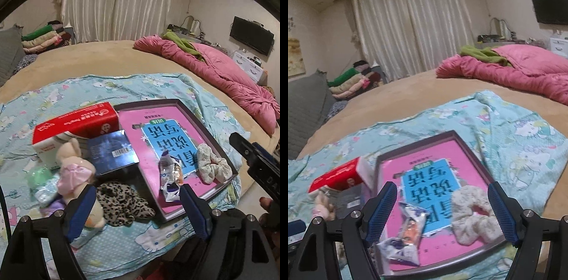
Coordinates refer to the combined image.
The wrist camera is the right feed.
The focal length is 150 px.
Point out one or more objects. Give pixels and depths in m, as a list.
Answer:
- tray (430,147): 0.404 m

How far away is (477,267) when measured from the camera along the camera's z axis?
0.135 meters

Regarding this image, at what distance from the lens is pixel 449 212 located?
235mm

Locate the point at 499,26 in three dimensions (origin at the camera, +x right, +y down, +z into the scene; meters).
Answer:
(1.593, -2.725, 2.447)

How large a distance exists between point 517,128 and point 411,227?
35.8 cm

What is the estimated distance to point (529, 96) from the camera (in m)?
0.515

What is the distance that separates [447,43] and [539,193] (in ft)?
10.254

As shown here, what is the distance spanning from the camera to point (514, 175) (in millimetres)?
245

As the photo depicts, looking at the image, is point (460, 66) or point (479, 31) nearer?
point (460, 66)

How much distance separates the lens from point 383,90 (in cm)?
138.0

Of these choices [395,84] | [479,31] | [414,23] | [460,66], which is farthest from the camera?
[479,31]

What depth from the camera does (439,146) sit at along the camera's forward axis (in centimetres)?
39.6

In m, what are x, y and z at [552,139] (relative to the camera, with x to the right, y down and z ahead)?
(0.318, -0.004, 0.284)

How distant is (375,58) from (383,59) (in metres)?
0.151

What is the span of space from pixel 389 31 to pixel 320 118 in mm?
2050

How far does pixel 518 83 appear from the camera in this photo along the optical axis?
57.4 centimetres

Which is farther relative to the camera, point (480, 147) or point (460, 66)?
point (460, 66)

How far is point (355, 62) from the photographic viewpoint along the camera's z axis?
2.289 m
